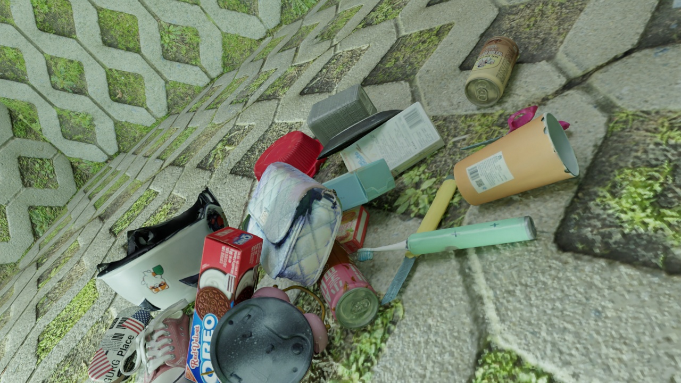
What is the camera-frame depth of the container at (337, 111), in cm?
98.9
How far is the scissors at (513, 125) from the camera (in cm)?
60.2
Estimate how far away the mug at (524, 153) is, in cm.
57.1
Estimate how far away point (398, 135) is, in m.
0.780
